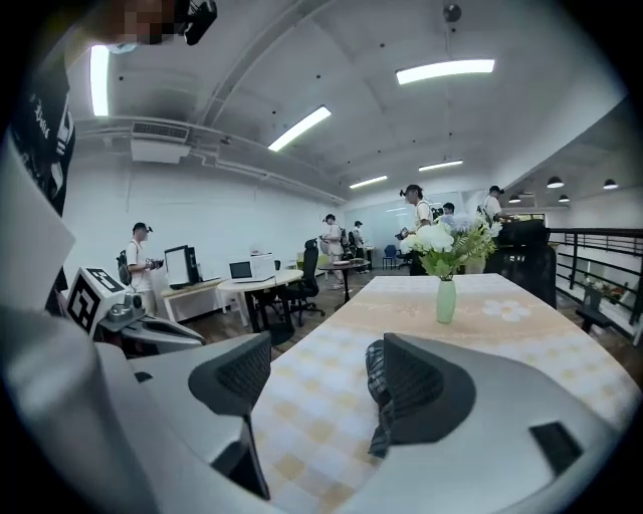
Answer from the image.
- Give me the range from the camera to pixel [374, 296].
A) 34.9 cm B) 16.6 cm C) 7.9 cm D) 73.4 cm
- D)
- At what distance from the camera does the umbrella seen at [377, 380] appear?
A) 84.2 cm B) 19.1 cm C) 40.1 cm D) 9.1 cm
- B)
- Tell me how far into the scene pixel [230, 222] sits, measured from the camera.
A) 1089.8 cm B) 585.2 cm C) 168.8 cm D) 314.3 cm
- D)
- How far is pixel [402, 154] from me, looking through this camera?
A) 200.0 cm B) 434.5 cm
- B)
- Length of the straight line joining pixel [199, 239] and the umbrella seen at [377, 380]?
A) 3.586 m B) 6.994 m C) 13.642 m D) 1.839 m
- A)
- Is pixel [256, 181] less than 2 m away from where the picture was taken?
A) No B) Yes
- A)
